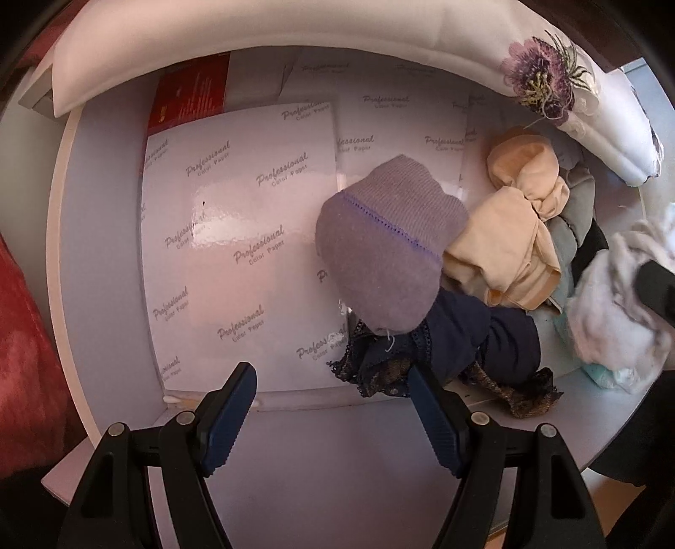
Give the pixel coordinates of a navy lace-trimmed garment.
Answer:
[464, 342]

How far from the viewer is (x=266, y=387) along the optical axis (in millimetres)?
200

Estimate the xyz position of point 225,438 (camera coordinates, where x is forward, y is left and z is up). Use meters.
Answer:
(0.069, 0.036, -0.048)

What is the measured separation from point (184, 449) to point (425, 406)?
0.09 meters

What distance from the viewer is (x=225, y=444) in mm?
69

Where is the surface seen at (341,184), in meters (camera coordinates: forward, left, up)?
(0.180, -0.005, 0.077)

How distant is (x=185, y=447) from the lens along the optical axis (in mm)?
53

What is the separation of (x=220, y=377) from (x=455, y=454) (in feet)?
0.63

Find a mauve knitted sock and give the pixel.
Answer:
(388,254)

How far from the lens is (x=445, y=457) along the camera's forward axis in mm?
68

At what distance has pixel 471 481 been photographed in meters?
0.05

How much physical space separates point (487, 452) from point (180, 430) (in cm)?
9.1

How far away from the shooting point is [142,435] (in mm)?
57

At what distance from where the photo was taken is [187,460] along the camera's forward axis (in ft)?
0.16

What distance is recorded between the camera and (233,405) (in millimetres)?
80
